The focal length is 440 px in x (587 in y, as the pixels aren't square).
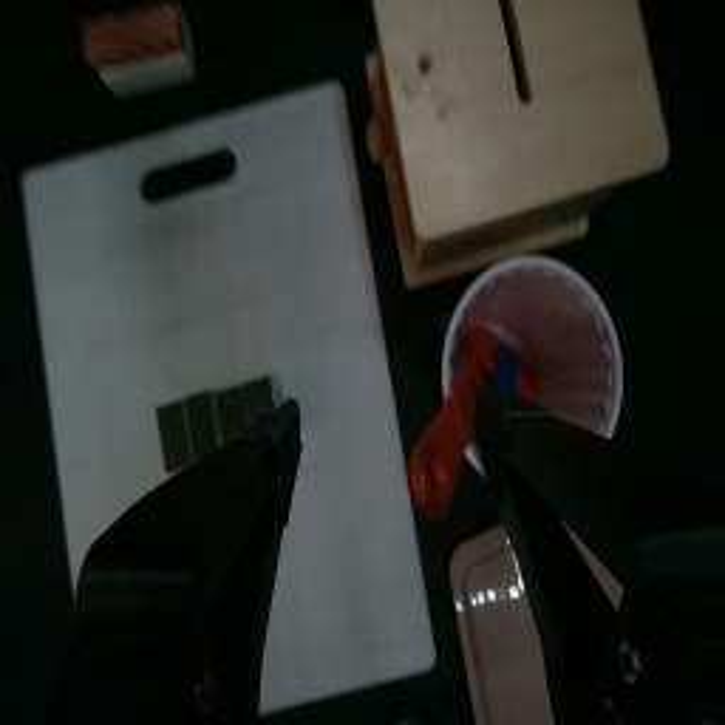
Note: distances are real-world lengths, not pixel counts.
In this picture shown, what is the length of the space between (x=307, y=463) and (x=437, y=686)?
0.17m

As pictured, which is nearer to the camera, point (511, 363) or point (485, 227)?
point (485, 227)

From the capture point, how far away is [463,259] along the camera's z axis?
355mm

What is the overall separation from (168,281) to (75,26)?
197mm

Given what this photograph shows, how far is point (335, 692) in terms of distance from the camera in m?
0.35

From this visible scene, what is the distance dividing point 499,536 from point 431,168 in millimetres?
220

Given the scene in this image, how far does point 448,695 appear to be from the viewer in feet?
1.14

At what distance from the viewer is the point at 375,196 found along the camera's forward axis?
0.38 metres

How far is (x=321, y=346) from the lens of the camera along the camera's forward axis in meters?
0.37

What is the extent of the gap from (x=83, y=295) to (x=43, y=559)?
16.6 cm

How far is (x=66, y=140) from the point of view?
38.4 cm

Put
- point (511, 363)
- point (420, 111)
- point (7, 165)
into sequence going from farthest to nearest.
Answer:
point (7, 165), point (511, 363), point (420, 111)

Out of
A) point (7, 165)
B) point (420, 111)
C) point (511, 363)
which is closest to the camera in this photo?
point (420, 111)

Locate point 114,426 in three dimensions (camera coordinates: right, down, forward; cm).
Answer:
(-20.9, 3.9, 36.6)

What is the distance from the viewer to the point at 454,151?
0.27 metres

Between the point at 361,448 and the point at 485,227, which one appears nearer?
the point at 485,227

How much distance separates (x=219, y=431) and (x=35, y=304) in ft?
0.62

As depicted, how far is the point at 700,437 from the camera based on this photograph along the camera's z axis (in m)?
0.36

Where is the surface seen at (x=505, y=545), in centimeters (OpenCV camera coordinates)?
(11.2, 10.9, 35.2)

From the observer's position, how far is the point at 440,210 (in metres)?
0.27

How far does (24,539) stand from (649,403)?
0.52 meters

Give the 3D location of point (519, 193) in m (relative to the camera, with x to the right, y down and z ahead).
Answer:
(0.093, -0.077, 0.267)

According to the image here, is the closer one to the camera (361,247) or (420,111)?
(420,111)
